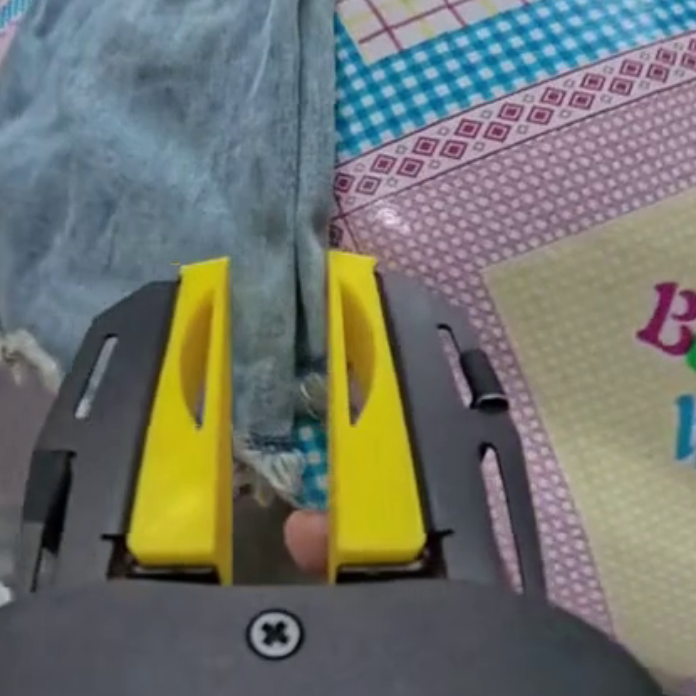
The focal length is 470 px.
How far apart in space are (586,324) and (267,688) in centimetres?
15.0

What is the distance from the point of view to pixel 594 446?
0.505 feet

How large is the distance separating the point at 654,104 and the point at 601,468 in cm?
13.4

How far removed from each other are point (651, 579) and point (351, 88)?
0.224 m

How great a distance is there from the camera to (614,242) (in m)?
0.151

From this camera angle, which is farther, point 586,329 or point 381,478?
point 586,329

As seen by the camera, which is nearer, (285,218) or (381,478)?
(381,478)

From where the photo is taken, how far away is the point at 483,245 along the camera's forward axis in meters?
0.164

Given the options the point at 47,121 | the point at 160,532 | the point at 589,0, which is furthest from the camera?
the point at 47,121

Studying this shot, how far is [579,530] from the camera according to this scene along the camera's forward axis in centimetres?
15.1

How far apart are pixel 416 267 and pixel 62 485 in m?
0.136

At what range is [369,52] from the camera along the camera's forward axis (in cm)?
17.9

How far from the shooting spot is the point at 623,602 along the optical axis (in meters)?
0.143

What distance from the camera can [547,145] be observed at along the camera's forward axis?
15.6 centimetres

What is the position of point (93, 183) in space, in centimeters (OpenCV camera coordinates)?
(-12.9, -8.1, 20.7)

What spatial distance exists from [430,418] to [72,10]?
0.339 m

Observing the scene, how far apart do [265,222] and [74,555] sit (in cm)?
14.9

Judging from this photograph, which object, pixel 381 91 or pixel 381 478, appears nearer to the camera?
pixel 381 478

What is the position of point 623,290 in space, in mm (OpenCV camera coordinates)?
(97, -17, 152)

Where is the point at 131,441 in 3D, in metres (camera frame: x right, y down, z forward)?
(-0.035, 0.016, 0.073)

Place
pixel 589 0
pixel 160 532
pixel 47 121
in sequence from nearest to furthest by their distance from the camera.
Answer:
pixel 160 532 → pixel 589 0 → pixel 47 121

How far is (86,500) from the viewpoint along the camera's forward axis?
6.4 centimetres

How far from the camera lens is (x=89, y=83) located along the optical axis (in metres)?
0.214
